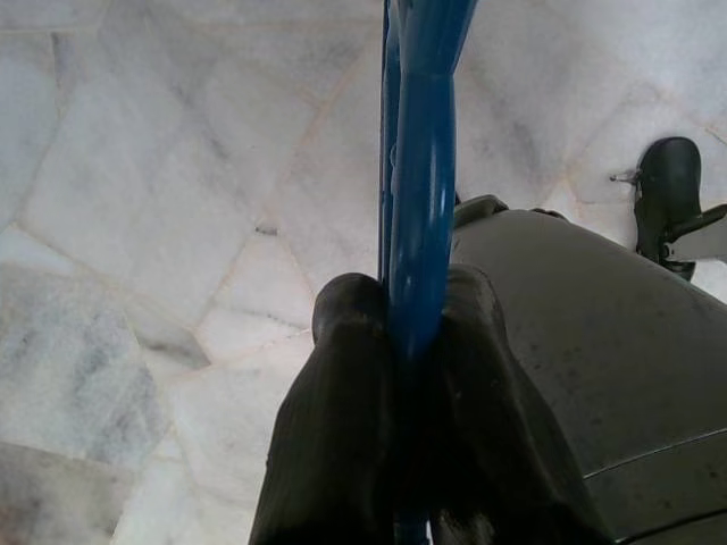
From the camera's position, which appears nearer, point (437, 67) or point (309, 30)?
point (437, 67)

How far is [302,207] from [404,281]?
0.58 meters

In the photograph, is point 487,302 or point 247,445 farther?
point 247,445

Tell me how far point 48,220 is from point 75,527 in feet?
1.84

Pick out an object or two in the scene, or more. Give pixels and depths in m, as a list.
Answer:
- marble floor (159, 170): 0.642 m

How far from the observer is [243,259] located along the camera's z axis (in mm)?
663

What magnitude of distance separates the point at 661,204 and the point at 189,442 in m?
0.78

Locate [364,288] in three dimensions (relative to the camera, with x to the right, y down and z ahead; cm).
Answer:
(0.0, 0.2, 7.9)

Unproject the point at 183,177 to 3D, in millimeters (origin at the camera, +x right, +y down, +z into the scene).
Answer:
(-257, -139, 641)

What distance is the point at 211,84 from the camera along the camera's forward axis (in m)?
0.60

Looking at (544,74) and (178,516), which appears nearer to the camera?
(544,74)

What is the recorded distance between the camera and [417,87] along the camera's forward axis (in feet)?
0.21

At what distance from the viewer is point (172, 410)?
2.441 feet

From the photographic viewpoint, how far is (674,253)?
0.57 meters

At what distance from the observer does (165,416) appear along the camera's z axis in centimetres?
74.8

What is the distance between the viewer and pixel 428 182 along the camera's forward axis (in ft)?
0.21

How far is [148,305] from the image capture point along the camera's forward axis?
27.58 inches

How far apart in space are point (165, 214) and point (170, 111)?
142 millimetres
